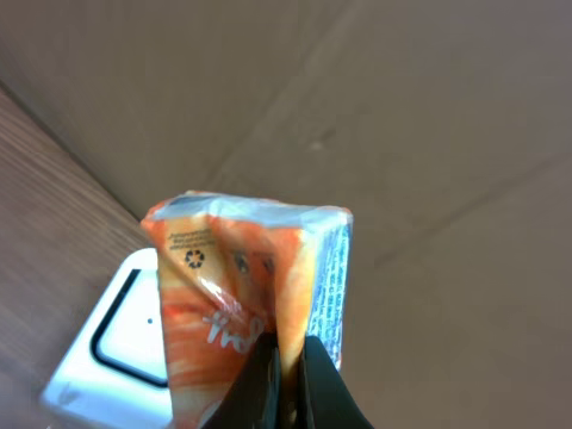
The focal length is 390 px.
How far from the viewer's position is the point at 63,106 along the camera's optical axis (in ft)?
1.31

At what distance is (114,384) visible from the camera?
26.6cm

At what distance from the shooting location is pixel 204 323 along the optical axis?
4.15 inches

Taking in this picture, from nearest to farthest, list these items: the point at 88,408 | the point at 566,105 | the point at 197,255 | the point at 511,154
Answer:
the point at 197,255, the point at 566,105, the point at 511,154, the point at 88,408

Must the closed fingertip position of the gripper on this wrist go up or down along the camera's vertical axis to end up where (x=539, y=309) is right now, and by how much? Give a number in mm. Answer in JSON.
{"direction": "down", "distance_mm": 30}

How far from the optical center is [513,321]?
0.27 metres

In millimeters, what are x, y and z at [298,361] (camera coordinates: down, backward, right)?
(32, -85, 3)

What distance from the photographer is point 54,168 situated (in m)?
0.39

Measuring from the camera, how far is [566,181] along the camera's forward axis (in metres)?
0.21

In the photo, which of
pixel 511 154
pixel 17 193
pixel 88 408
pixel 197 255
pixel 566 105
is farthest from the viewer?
pixel 17 193

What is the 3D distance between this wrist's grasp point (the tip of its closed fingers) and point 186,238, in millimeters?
40

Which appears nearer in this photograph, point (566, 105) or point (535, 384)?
point (566, 105)

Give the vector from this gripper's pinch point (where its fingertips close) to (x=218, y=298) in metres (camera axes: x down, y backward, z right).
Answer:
(-0.012, -0.008, -0.020)

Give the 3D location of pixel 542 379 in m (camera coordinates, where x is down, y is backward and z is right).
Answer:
(0.124, -0.283, 0.192)

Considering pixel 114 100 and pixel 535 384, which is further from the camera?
pixel 114 100

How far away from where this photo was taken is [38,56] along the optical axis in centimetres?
38.1

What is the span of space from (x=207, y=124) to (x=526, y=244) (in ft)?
0.81

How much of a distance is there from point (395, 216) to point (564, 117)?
115 mm

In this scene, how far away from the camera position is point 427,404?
353mm

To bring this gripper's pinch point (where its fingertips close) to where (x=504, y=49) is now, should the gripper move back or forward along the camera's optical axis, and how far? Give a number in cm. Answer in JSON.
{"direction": "forward", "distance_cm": 9.6}

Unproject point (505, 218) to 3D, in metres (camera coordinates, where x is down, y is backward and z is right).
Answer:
(0.003, -0.236, 0.137)

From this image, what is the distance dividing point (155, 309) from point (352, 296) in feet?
0.53

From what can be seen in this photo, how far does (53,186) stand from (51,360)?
164 millimetres

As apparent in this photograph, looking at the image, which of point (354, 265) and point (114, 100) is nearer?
point (354, 265)

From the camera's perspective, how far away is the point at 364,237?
29.6 cm

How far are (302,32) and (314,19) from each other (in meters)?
0.01

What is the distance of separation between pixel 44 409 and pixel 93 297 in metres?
0.09
